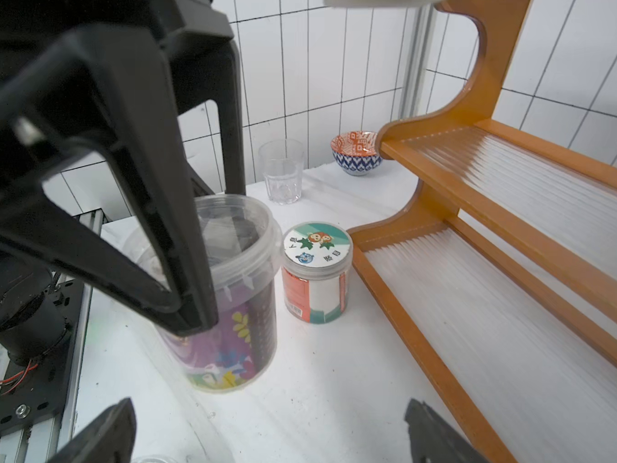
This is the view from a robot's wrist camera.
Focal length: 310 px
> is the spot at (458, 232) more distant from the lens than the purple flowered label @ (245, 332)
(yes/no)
Yes.
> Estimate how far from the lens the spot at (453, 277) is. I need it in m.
0.433 metres.
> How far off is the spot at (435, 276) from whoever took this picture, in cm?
43.5 centimetres.
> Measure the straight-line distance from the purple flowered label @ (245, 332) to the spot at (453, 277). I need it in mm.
381 millimetres.
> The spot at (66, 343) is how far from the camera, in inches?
13.0 inches.
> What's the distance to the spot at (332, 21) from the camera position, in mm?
620 millimetres.
